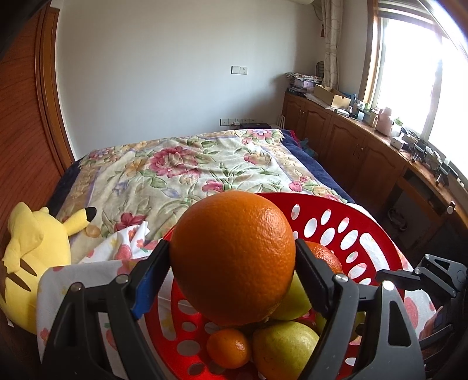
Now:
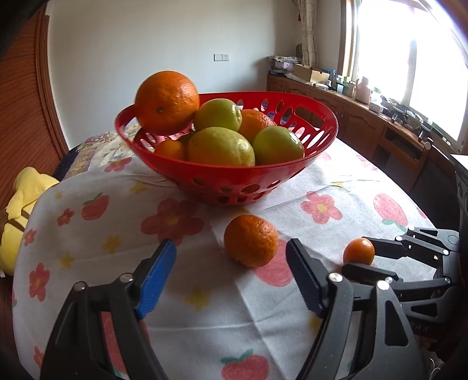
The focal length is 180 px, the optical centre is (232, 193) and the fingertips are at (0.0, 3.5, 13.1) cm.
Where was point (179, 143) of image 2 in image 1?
[243, 338]
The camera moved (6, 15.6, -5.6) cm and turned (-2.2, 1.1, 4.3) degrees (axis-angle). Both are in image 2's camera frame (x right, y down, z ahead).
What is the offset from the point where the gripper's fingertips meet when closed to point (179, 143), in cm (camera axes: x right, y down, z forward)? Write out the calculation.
Same point in image 1: (243, 338)
Lens distortion: too large to triangulate
Estimated depth: about 16.0 cm
Right of the camera: about -5.0 cm
Down from the camera: about -4.7 cm
Offset = (right, down, depth) - fingertips = (-5.0, -4.7, 16.0) - (0.0, 3.5, 13.1) = (-5.0, -8.2, 2.9) cm
Is that point where the fingertips would close? no
